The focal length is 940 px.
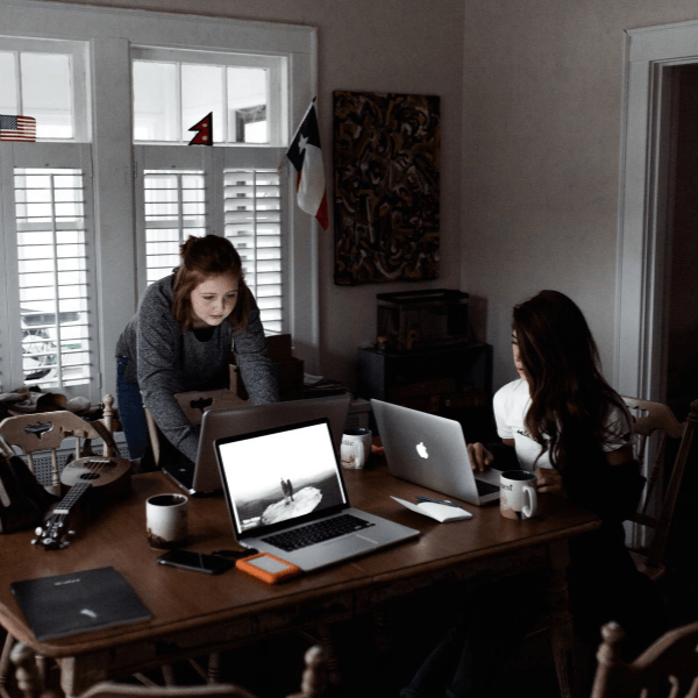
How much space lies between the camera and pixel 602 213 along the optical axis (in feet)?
13.6

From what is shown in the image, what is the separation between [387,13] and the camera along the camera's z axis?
14.8 feet

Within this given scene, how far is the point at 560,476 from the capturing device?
2.46 meters

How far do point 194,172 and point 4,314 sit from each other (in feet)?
3.38

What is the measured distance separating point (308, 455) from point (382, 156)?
255 centimetres

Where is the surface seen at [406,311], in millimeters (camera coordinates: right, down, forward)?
(277, -182, 4520)

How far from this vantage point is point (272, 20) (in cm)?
425

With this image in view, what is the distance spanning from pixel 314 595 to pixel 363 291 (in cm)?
287

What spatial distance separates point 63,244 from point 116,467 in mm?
1694

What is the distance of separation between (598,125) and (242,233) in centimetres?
166

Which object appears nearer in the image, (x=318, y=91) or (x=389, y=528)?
(x=389, y=528)

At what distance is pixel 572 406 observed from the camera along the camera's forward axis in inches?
96.1

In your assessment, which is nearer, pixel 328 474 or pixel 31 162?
pixel 328 474

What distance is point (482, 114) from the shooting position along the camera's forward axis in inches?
185

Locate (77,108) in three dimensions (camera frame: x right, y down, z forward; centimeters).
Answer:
(-114, -101, 396)

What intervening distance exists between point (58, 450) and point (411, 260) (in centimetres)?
194

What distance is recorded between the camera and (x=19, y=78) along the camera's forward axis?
3812 millimetres

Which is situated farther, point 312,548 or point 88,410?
point 88,410

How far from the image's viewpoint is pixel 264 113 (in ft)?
14.4

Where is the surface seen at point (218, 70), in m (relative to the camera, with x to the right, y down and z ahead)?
(-0.59, -1.26, 4.25)

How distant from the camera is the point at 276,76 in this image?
4383mm
